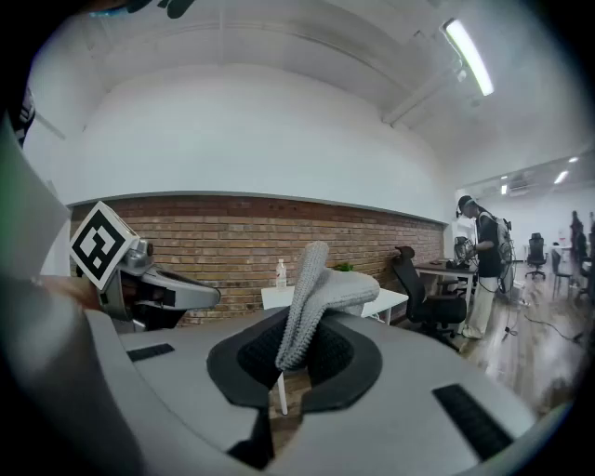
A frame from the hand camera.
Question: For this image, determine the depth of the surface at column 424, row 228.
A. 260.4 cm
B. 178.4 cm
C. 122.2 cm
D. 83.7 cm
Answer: B

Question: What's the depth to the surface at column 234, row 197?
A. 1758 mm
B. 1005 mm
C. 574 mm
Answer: B

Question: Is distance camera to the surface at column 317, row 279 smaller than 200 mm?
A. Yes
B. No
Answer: A

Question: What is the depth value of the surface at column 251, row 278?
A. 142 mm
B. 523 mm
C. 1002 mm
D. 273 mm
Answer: C

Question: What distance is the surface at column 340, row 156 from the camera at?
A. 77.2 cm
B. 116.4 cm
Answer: B

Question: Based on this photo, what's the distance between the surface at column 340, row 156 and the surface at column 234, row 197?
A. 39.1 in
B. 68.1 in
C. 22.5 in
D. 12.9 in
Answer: A

